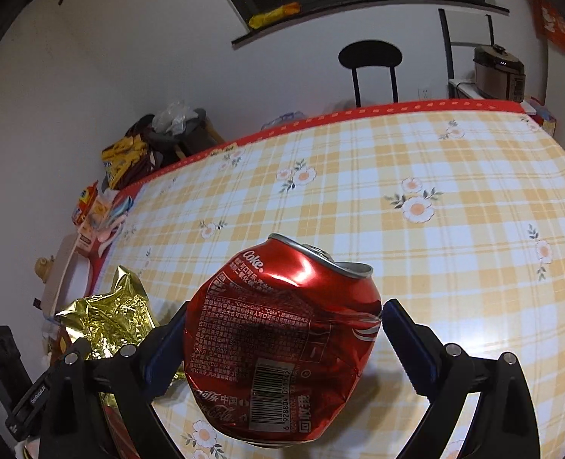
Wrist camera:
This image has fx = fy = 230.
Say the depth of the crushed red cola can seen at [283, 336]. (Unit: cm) about 9.1 cm
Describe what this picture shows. A dark gripper holds a dented red metal object above a table with a patterned cloth, with shiny gold foil to the left and a black chair at the far side.
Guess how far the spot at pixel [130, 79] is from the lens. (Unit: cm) about 94.0 cm
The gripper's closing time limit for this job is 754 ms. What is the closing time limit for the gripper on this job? The closing time limit is 754 ms.
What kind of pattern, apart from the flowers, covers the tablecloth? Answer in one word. Checkered
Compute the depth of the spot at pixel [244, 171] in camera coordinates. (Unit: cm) about 42.9 cm
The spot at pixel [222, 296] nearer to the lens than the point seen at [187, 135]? yes
